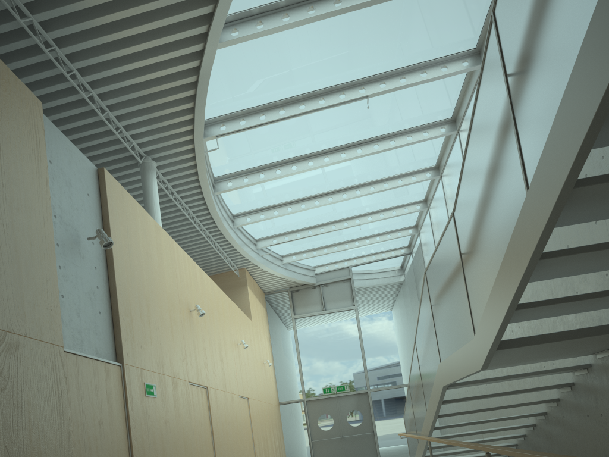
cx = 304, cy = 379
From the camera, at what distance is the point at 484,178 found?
10.1 feet

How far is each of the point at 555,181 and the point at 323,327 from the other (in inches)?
537

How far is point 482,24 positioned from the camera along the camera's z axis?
6.68 metres

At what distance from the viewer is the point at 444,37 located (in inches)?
267

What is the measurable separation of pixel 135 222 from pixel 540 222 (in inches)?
189

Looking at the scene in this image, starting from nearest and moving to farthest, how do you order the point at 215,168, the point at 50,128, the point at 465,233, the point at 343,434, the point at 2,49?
the point at 465,233 → the point at 50,128 → the point at 2,49 → the point at 215,168 → the point at 343,434

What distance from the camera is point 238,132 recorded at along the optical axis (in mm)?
7478

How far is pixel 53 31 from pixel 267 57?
264 centimetres

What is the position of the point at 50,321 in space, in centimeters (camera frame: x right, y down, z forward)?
(-192, -44, 383)

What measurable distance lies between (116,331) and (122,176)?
3.76m

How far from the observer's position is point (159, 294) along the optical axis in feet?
20.7

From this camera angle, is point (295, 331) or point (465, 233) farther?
point (295, 331)

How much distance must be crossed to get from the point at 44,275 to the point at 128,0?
2.91 m

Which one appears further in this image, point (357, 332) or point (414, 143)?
point (357, 332)

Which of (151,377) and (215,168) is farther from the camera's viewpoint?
(215,168)

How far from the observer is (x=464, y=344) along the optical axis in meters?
4.18

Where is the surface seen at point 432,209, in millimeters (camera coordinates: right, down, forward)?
(3012, -3994, 11872)

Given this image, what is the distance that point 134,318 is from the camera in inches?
214

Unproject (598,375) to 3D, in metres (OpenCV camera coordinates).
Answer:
(3.01, -0.05, 5.17)

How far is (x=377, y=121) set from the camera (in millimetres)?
8447

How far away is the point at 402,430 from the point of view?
15209mm

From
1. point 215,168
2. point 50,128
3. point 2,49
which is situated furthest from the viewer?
point 215,168

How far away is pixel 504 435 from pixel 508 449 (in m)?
5.42
